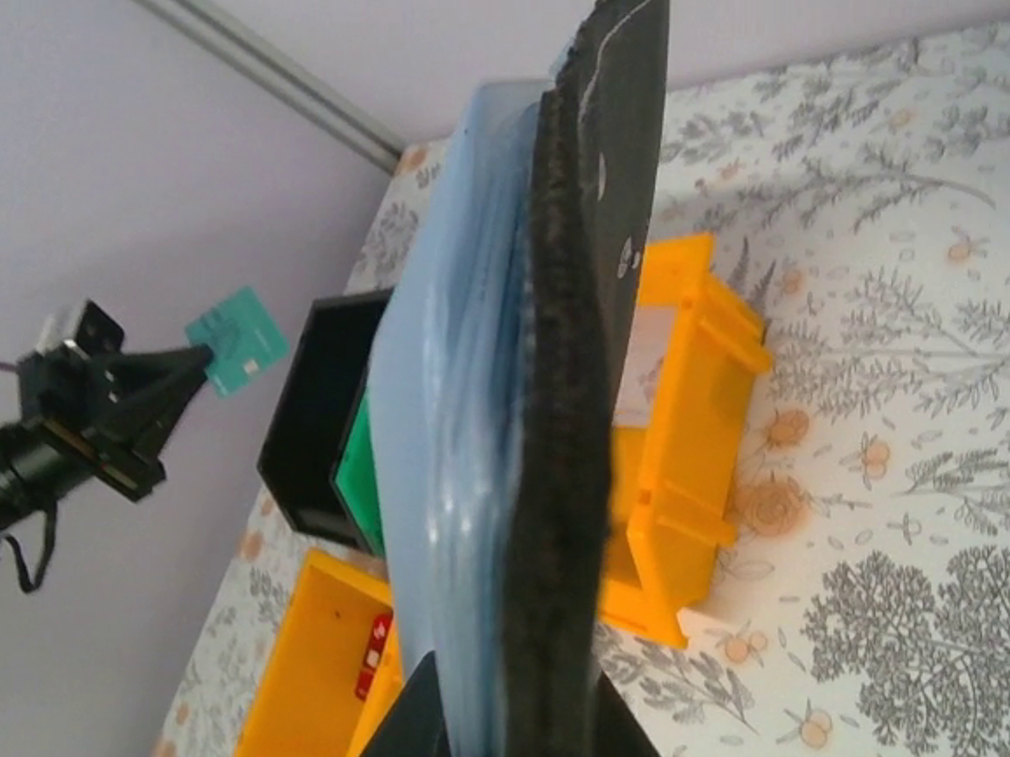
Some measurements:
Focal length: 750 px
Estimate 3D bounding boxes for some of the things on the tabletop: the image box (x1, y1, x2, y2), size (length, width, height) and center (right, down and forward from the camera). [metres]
1. yellow plastic bin: [599, 234, 772, 647], [0.175, 0.067, 0.078], [0.076, 0.033, 0.360] m

